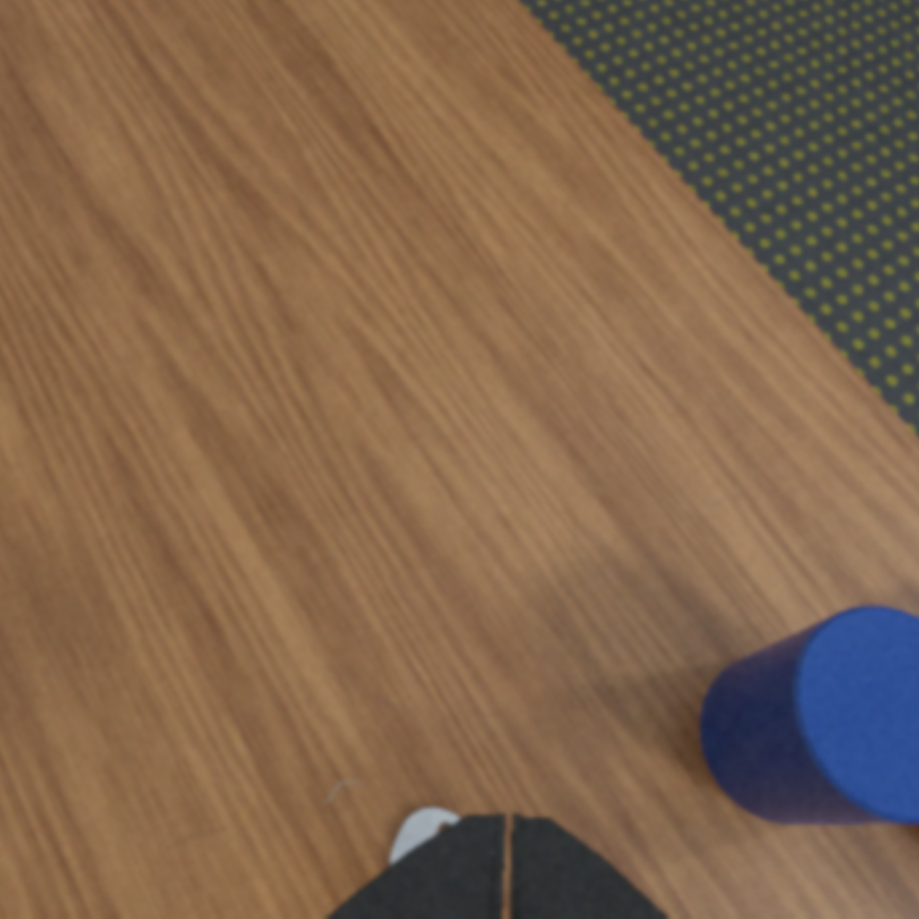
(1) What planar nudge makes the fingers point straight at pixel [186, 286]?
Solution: Left 0.103 m and up 0.069 m.
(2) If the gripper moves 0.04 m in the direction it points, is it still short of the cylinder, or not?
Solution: Yes.
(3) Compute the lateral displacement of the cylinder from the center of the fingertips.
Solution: Right 0.067 m.
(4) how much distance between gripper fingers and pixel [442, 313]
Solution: 0.190 m.
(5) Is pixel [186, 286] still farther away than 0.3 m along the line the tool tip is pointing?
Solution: No.
